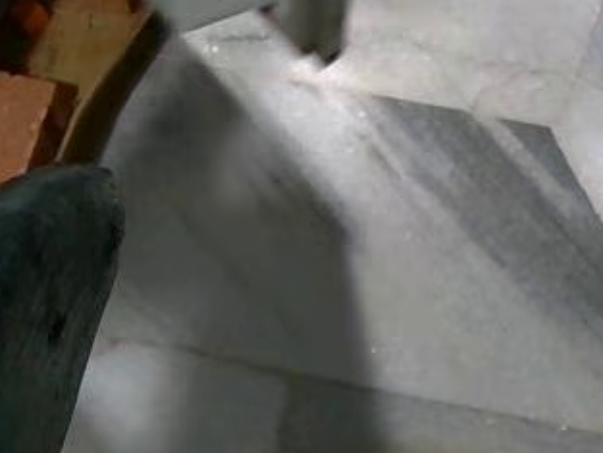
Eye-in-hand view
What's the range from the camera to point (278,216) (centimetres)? 80.6 cm from the camera.
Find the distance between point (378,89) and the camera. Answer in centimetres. Looks like 85.9 cm.
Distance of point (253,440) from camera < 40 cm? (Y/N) N.
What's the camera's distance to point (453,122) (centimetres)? It's about 85.2 cm away.
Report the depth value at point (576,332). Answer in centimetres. Estimated at 78.5 cm.
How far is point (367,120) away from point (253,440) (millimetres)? About 350 mm.
